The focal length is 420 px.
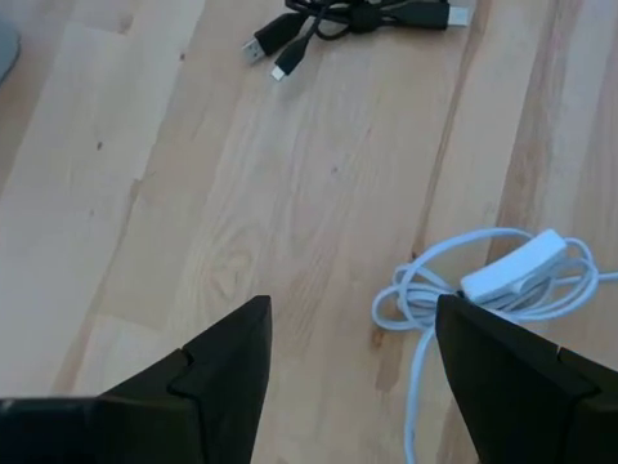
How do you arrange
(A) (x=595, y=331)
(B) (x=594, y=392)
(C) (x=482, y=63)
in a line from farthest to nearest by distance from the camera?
(C) (x=482, y=63)
(A) (x=595, y=331)
(B) (x=594, y=392)

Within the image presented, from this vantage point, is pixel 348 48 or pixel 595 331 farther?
pixel 348 48

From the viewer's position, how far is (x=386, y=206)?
10.75 inches

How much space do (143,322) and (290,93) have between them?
182mm

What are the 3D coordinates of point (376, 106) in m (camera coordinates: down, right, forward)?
(-0.085, 0.046, 0.283)

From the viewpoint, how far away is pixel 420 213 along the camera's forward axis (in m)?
0.271

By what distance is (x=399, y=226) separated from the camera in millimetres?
271

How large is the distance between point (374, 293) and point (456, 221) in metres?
0.071

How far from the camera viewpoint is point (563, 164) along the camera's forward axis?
0.885 ft

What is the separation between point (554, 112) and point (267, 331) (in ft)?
0.879

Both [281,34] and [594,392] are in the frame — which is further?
[281,34]

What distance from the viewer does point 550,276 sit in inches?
9.13

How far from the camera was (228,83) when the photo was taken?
0.955 feet

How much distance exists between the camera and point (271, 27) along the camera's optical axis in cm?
28.2

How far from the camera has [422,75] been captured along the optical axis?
28.3cm

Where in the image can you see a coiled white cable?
[504, 279]

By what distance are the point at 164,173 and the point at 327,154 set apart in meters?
0.112

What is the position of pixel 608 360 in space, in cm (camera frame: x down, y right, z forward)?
(7.9, 18.5, 25.2)
